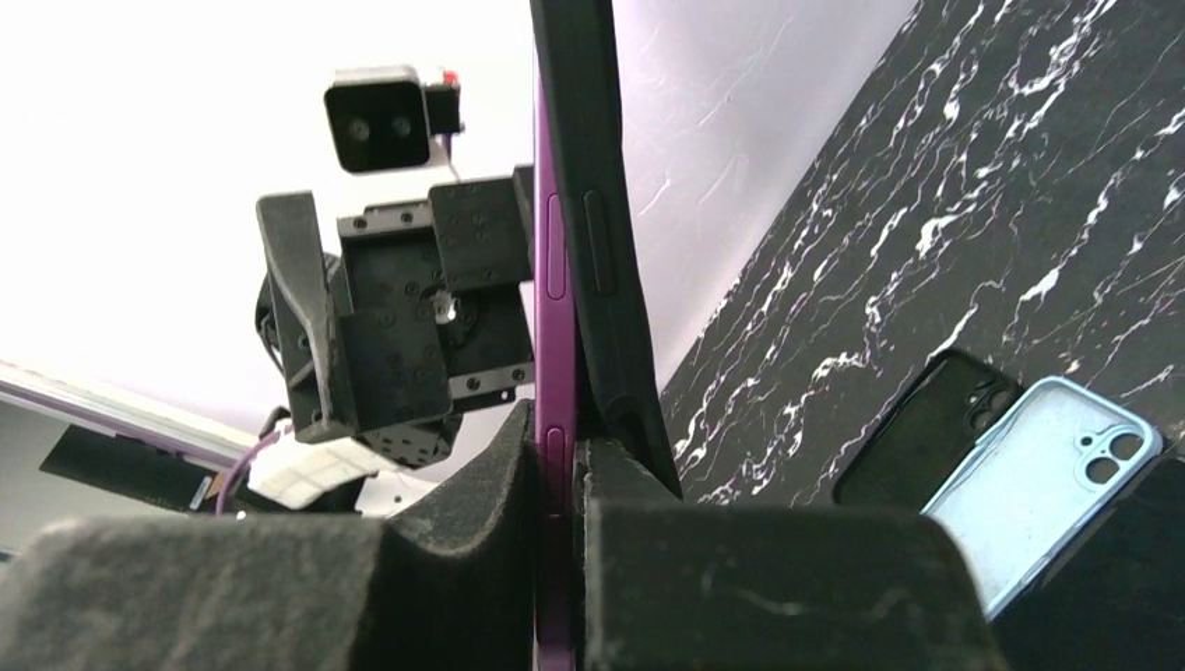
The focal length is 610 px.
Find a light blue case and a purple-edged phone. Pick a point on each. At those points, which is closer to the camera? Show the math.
Light blue case: at (1018, 499), depth ≈ 36.1 cm
Purple-edged phone: at (554, 294), depth ≈ 10.6 cm
Compare the depths: 10.6 < 36.1
Answer: purple-edged phone
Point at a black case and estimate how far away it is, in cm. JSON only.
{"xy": [960, 394], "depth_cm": 42.8}
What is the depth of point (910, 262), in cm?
53.1
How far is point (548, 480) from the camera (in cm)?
11.0
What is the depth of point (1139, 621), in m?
0.288
